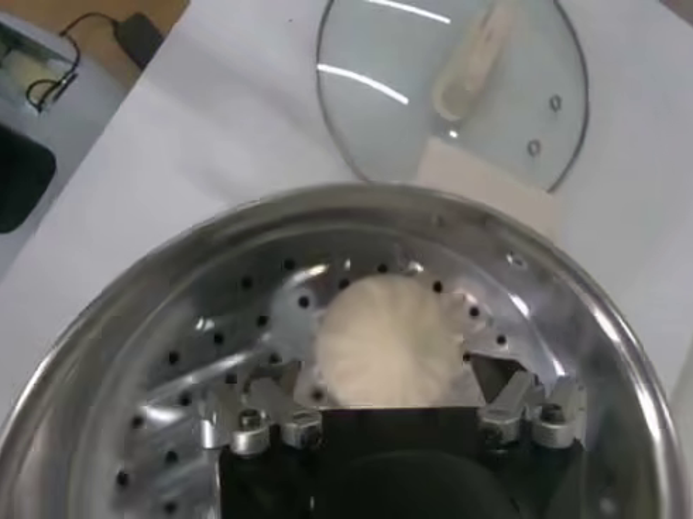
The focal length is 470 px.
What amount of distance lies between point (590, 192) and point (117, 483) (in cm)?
46.8

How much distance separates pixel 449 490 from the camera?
0.119 meters

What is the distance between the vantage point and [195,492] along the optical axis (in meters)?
0.251

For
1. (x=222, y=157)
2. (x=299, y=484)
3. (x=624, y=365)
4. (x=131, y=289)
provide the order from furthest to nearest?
(x=222, y=157), (x=624, y=365), (x=131, y=289), (x=299, y=484)

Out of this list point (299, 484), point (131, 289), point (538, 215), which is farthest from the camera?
point (538, 215)

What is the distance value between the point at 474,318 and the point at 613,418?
0.290ft

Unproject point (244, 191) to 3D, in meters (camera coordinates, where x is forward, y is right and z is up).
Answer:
(0.412, -0.088, 0.059)

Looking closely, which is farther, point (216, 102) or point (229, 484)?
point (216, 102)

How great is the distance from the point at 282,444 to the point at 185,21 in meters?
0.400

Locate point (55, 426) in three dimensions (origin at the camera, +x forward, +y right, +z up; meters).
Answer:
(0.196, -0.119, -0.069)

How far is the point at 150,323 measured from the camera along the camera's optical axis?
0.236m

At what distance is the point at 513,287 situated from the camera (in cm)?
25.5

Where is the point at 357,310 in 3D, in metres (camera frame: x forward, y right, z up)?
(0.233, 0.006, -0.026)

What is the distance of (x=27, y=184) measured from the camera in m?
0.833

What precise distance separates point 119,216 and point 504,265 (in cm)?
31.3

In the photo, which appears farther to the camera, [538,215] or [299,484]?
[538,215]

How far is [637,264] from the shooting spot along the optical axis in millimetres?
465

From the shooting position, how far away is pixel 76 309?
0.383m

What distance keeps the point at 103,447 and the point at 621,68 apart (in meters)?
0.573

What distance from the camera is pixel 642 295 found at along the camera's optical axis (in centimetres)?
46.2

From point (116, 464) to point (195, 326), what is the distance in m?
0.077

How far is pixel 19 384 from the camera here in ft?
1.220
